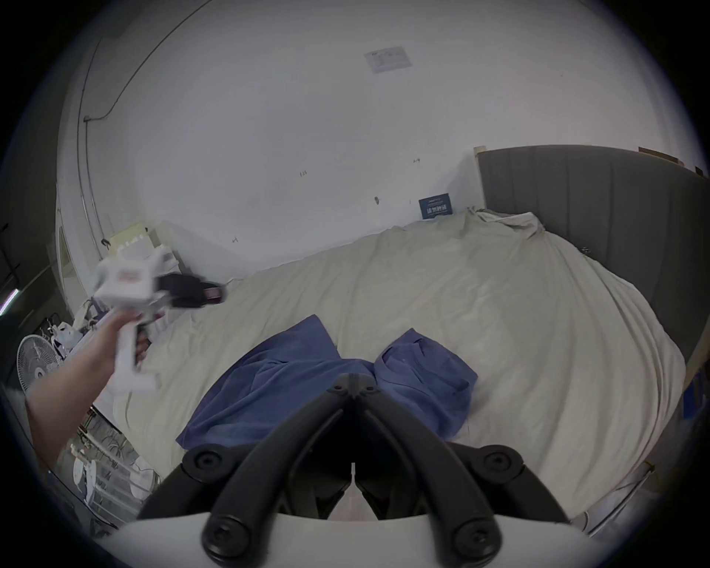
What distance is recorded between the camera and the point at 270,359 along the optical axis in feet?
1.48

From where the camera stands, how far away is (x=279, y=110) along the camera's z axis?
860 millimetres

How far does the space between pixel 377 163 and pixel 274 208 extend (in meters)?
0.65

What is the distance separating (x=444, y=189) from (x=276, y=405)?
119.6 centimetres

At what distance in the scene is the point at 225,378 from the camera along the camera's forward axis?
0.43 metres

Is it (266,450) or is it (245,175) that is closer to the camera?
(266,450)

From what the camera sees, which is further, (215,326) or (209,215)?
(209,215)

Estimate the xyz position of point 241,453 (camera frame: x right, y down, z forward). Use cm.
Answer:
(-3.8, 5.7, 4.9)

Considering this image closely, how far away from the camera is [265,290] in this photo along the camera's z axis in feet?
2.95

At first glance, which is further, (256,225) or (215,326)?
(256,225)

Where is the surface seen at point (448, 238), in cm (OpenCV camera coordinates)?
(33.9, -16.7, 70.2)

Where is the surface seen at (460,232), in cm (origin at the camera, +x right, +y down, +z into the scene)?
(39.5, -19.5, 71.2)

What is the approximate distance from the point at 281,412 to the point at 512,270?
0.59 metres

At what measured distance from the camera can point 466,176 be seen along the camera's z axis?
37.68 inches

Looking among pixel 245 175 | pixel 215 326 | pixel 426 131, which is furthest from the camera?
pixel 245 175

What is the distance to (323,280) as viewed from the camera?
2.514 ft

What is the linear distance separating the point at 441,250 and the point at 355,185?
25.64 inches

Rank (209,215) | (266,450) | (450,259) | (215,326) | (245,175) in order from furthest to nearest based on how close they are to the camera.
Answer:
(209,215), (245,175), (215,326), (450,259), (266,450)

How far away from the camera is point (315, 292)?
70.6 centimetres

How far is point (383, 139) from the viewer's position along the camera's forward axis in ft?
3.03

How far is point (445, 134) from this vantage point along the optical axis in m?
0.86

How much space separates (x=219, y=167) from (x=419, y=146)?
121.8 centimetres

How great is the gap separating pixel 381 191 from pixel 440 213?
0.35 meters
